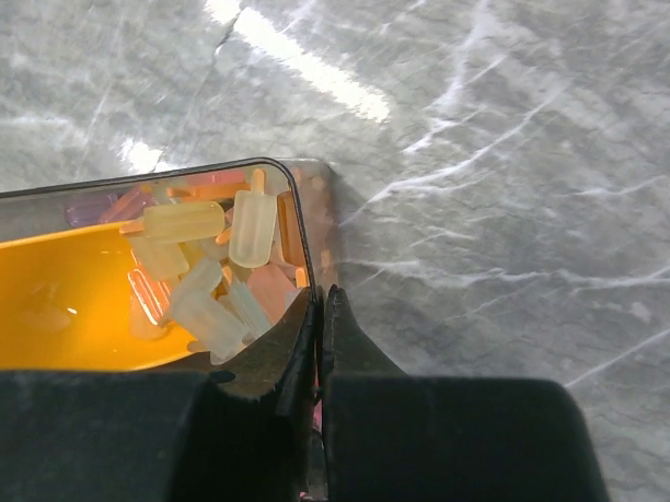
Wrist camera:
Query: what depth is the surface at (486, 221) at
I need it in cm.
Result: 16.9cm
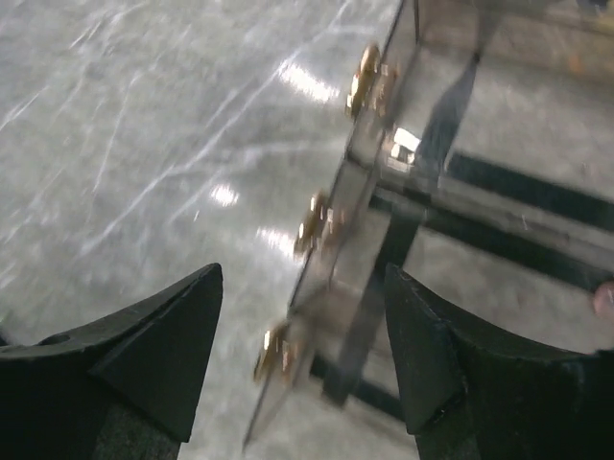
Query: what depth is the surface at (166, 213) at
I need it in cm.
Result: 27.6cm
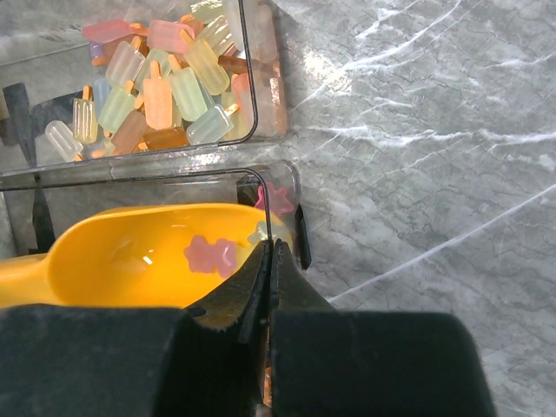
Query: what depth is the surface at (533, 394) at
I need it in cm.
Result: 18.4cm
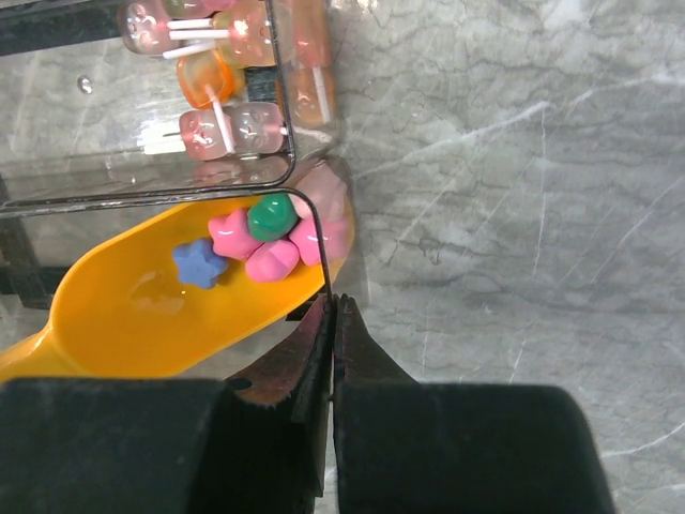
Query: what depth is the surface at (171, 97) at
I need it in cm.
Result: 17.8cm
